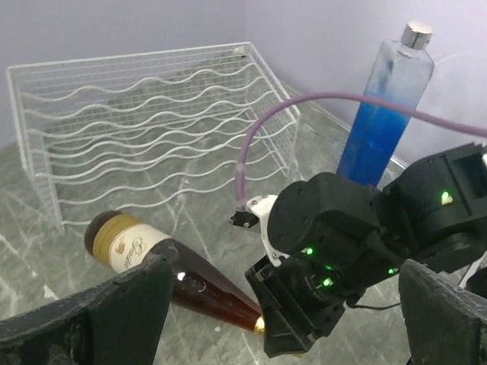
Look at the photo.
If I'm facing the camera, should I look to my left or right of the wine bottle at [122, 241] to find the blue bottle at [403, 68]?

left

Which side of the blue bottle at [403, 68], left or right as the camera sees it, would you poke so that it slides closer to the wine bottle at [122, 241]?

right

